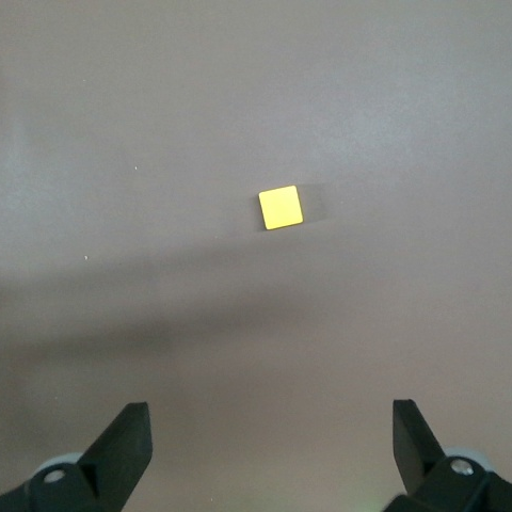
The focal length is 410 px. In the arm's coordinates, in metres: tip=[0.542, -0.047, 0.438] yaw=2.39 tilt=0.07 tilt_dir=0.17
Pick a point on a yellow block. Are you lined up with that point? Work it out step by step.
Yellow block: at (281, 207)
Spot straight below the gripper: (301, 246)
Gap right in the picture ≈ -0.026 m
Gap up in the picture ≈ 0.058 m
Picture right, in the arm's axes = (cos(yaw), sin(yaw)) = (cos(2.39), sin(2.39)) = (-0.731, 0.683)
Picture up, in the arm's axes = (-sin(yaw), cos(yaw)) = (-0.683, -0.731)
Move = gap right * picture right + gap up * picture up = -0.026 * (-0.731, 0.683) + 0.058 * (-0.683, -0.731) = (-0.021, -0.060) m
New position = tip + move = (0.542, -0.047) + (-0.021, -0.060) = (0.521, -0.107) m
Distance to move = sqrt((-0.021)^2 + (-0.060)^2) = 0.064 m
Lined up (within 0.02 m)? 0.064 >= 0.02, so no
